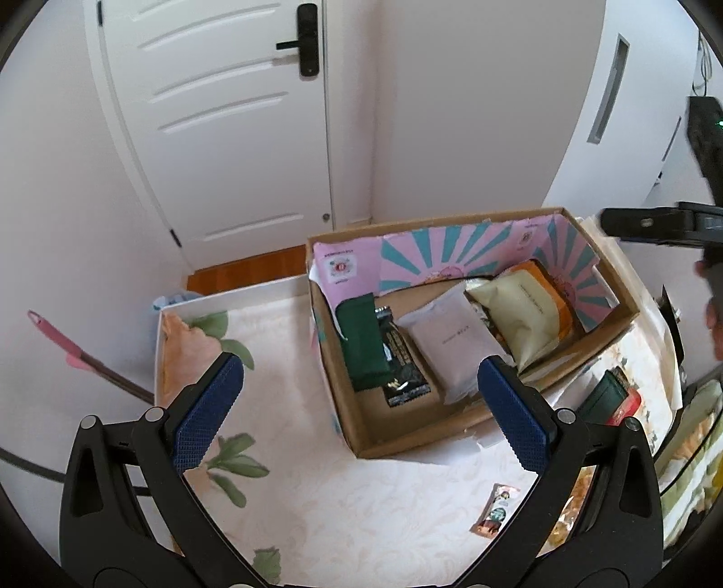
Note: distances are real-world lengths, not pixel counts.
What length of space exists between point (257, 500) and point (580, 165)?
1.979ft

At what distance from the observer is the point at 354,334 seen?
10.29 inches

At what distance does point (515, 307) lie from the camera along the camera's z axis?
0.826ft

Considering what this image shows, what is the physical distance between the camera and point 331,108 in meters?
0.873

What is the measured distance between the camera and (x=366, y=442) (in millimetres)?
143

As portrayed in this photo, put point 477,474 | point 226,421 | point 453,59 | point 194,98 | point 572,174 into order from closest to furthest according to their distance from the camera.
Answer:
point 477,474
point 226,421
point 572,174
point 453,59
point 194,98

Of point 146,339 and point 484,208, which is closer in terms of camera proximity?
point 484,208

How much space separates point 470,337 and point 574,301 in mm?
180

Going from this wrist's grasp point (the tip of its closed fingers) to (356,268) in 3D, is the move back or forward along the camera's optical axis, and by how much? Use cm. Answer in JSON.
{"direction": "forward", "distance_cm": 13.2}

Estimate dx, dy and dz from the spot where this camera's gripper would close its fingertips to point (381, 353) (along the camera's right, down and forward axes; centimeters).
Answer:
(1.8, 3.6, 11.7)

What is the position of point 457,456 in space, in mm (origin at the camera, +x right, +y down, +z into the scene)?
(60, 113, 140)

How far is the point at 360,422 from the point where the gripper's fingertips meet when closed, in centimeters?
6.3

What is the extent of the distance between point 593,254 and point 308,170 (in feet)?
3.392

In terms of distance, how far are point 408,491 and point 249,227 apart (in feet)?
3.960

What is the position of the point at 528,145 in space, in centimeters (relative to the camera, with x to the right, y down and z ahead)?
(26.9, -20.9, 35.4)

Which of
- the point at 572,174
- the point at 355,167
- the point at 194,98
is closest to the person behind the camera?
the point at 572,174

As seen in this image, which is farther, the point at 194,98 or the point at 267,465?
the point at 194,98

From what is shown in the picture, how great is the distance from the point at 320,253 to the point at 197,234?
1.134 meters

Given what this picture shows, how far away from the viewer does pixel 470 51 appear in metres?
0.379

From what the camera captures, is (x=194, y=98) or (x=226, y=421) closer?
(x=226, y=421)

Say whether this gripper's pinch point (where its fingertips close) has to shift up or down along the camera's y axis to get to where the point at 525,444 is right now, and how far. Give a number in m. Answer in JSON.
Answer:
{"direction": "down", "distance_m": 0.017}

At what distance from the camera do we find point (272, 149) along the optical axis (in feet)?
3.073

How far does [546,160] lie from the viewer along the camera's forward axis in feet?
1.081

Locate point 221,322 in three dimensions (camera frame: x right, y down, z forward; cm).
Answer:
(-15.8, 5.2, 28.3)

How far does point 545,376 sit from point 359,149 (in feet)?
3.544

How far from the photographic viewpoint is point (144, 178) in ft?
2.588

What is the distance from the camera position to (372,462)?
0.679ft
